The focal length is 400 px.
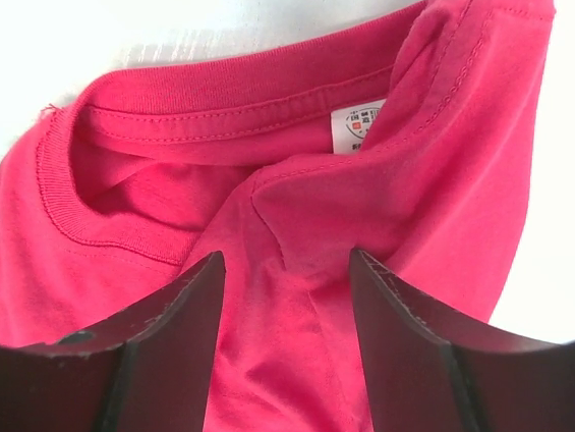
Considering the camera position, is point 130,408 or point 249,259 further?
point 249,259

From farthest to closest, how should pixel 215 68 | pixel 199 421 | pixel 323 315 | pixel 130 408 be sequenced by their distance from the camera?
pixel 323 315 → pixel 215 68 → pixel 199 421 → pixel 130 408

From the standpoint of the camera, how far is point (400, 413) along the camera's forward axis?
85 mm

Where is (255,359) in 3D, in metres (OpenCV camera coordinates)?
(-0.014, 0.064, 0.179)

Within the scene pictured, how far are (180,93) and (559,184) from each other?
0.522 ft

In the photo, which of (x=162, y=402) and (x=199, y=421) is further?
(x=199, y=421)

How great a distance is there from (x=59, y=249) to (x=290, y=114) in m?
0.108

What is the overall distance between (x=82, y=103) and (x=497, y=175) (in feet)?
0.504

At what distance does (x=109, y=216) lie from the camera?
162 millimetres

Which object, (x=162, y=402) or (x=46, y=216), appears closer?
(x=162, y=402)

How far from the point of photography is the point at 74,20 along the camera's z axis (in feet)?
0.502

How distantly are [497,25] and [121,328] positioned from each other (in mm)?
125

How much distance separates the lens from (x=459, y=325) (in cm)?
8.2

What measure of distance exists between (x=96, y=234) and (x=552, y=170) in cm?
19.2

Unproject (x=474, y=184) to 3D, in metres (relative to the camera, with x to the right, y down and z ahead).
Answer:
(0.066, -0.011, 0.138)

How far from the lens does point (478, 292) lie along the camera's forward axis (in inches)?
6.59

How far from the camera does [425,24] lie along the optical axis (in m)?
0.121

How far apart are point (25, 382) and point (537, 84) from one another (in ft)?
0.521

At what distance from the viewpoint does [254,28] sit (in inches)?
5.92

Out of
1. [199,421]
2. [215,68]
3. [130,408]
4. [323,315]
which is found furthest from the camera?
[323,315]

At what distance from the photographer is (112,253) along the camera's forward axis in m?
0.178

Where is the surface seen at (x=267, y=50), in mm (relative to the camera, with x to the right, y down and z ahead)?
(-8, -64, 153)

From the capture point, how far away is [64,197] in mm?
148
